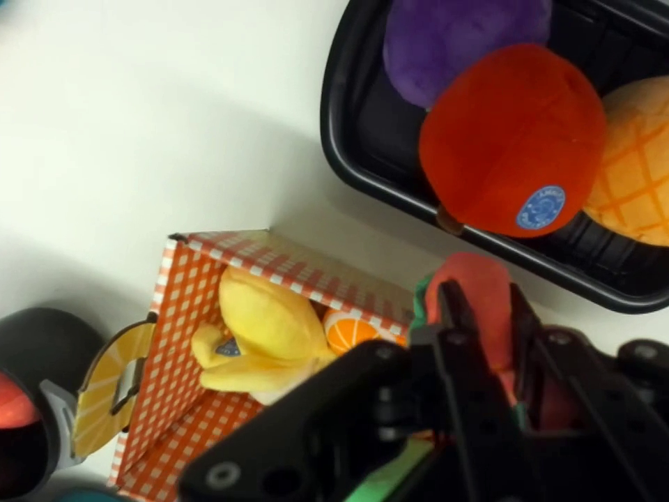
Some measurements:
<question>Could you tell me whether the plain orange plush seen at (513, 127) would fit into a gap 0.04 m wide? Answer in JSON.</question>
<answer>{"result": false}</answer>
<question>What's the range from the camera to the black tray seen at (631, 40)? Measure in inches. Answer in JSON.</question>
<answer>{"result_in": 10.8}</answer>
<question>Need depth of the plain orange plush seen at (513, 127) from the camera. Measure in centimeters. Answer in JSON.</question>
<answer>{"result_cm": 19.3}</answer>
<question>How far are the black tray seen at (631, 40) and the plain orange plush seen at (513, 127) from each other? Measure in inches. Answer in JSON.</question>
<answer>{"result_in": 5.3}</answer>
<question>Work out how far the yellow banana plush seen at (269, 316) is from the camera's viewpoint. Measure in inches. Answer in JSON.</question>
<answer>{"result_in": 11.2}</answer>
